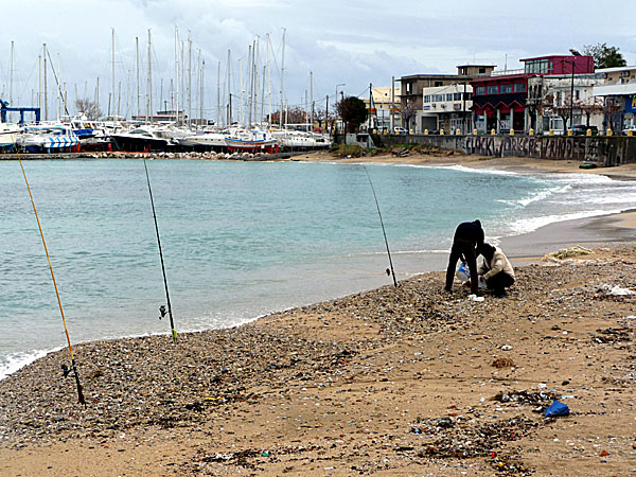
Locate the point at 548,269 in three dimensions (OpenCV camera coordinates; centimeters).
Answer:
(436, 59, 1445)

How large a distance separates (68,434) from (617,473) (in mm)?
4798

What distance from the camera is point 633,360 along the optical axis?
7.74 m

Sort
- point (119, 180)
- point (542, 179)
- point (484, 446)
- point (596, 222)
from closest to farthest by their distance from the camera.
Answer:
point (484, 446), point (596, 222), point (542, 179), point (119, 180)

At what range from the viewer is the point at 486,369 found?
8.20 metres

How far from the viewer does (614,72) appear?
78.4 meters

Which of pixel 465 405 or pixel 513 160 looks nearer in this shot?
pixel 465 405

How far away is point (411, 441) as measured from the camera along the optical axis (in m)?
6.04

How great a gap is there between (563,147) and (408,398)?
62.7 m

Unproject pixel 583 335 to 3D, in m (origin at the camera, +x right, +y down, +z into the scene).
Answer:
(3.17, 1.16, 9.11)

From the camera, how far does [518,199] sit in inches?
1492

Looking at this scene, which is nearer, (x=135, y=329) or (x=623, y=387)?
(x=623, y=387)

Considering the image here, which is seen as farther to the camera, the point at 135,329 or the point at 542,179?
the point at 542,179

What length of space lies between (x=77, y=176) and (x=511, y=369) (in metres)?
65.8

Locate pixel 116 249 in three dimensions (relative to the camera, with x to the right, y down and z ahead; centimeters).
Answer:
(-621, 34, 2352)

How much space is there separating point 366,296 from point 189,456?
6.98 m

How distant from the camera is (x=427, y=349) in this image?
9227 millimetres

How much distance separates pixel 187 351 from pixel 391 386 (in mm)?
3163

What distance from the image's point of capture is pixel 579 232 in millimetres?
22375

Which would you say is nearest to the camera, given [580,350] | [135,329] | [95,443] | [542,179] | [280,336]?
[95,443]

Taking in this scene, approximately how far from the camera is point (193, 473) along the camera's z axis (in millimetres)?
5789

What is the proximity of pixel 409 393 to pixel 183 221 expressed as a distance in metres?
26.2

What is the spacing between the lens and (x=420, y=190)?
158ft
